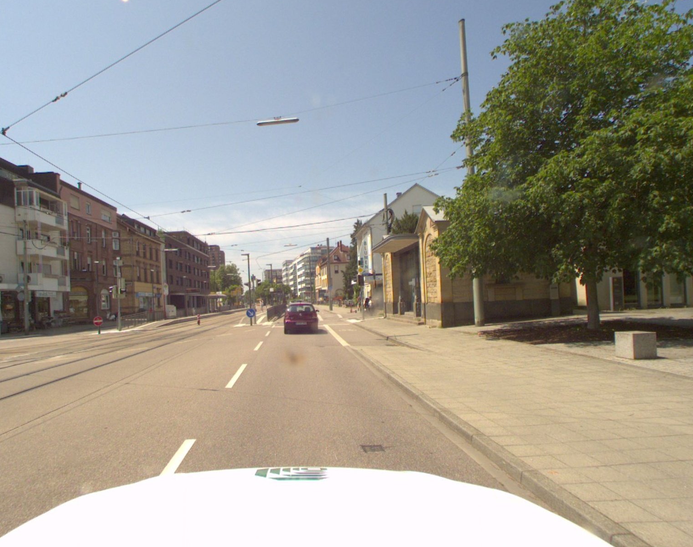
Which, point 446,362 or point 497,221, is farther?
point 497,221

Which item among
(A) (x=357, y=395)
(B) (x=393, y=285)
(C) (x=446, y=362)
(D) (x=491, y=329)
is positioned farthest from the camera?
(B) (x=393, y=285)

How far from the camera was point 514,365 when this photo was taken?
8.92m

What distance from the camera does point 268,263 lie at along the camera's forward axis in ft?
129

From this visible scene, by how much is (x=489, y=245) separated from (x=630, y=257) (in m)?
3.13

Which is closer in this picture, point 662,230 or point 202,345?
point 662,230

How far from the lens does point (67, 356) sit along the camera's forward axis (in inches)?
525

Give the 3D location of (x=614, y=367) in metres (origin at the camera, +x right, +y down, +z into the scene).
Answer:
(4.52, 1.62, 8.28)

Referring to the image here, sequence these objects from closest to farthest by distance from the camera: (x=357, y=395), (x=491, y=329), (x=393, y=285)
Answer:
(x=357, y=395) < (x=491, y=329) < (x=393, y=285)

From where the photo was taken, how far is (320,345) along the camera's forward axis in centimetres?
1461

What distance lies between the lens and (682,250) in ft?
35.5

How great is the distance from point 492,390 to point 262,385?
3705 mm

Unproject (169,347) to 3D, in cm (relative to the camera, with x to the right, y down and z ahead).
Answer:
(-650, 265, 1520)

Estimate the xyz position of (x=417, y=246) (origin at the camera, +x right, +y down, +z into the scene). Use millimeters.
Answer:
(3441, -1294, 23606)

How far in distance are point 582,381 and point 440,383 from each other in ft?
6.61

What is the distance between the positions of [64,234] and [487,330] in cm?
4183

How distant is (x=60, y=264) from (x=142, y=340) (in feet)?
92.1

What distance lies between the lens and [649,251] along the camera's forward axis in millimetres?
10750

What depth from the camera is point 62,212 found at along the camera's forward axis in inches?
1494

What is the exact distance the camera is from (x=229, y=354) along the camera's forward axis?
12.0m

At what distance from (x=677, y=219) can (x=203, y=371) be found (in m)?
10.8

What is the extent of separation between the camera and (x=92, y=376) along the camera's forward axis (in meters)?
9.06

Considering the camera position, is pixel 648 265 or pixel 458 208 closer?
pixel 648 265
